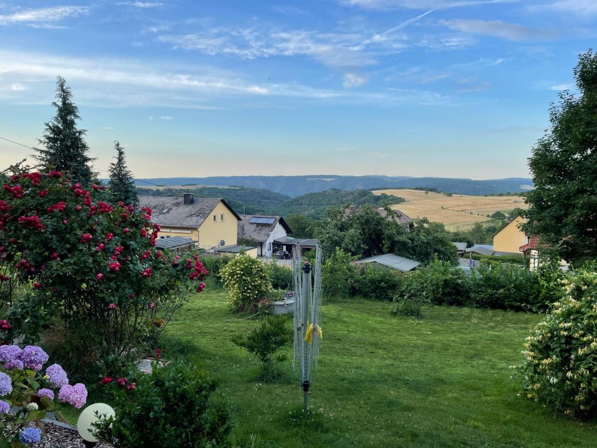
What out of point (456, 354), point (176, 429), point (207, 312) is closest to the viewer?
point (176, 429)

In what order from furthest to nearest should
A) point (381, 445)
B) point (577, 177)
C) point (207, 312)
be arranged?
point (577, 177)
point (207, 312)
point (381, 445)

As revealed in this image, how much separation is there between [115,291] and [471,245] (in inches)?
2036

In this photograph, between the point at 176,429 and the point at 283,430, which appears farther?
the point at 283,430

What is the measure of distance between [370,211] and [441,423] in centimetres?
2037

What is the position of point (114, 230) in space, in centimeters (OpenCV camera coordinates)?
(-212, 7, 475)

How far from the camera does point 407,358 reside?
8.18 metres

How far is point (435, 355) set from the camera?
854 centimetres

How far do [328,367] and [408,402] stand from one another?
1.92 metres

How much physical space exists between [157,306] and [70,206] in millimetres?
1732

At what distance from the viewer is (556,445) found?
4.34 metres

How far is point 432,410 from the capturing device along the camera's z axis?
515 centimetres

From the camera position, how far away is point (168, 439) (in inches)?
87.7

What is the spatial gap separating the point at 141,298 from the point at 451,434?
148 inches

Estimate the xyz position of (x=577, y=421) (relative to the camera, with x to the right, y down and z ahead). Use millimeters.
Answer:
(3405, 2408, 5032)

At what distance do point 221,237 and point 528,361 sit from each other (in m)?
34.1

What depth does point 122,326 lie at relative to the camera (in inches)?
203

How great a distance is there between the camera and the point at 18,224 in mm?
4300

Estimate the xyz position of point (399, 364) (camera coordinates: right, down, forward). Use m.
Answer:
(1.88, 2.60, 7.64)

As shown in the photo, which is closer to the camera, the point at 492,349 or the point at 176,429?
the point at 176,429

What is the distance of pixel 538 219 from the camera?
1655 centimetres

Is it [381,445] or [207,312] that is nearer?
[381,445]

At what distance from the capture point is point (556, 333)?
518 cm
